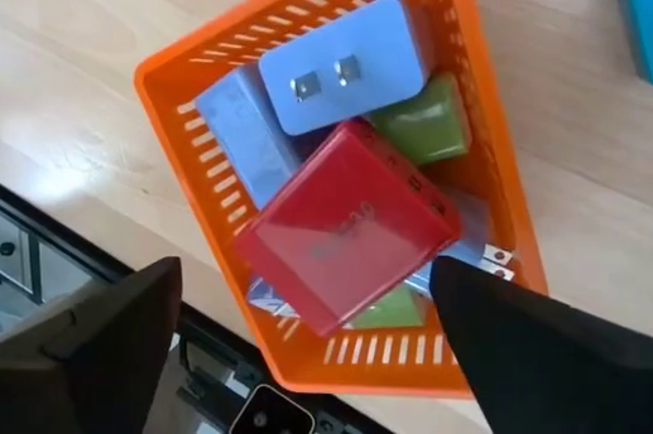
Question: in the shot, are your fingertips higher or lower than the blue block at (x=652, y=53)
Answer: Lower

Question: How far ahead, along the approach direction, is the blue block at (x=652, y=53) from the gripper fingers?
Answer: Approx. 3cm

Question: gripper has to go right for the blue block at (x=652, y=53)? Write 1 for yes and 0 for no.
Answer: 1

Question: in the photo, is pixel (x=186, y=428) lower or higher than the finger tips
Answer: Lower

